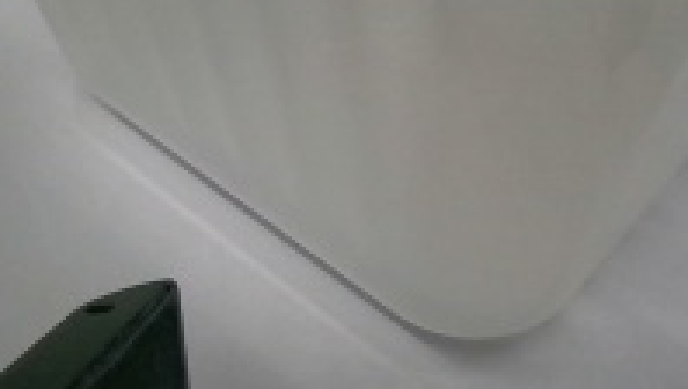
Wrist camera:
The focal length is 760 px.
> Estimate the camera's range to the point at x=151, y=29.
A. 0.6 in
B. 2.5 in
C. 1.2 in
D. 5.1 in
D.
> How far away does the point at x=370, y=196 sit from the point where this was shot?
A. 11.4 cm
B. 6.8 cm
A.
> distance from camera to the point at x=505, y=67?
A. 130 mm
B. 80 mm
B.
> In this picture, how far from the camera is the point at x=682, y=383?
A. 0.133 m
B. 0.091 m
A.
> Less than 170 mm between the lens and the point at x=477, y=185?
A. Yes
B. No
A.
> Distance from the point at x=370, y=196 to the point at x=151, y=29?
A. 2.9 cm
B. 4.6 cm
B.
